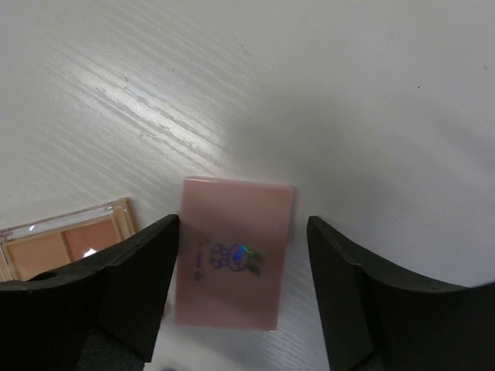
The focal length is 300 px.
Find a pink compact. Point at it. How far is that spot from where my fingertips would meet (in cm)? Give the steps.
Where the fingertips would meet: pixel (242, 222), depth ≈ 14.9 cm
Pink compact: pixel (234, 222), depth ≈ 14.4 cm
Ahead = object depth - fingertip depth = 14.4 - 14.9 = -0.5 cm
Right of the fingertips ≈ -0.3 cm
Down from the fingertips ≈ -0.1 cm
Total distance = √(ahead² + right² + down²) = √((-0.5)² + (-0.3)² + (-0.1)²) = 0.6 cm
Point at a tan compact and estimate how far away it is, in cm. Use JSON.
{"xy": [36, 247], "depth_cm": 14.4}
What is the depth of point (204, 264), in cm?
14.6
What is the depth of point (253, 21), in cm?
13.7
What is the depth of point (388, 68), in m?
0.142
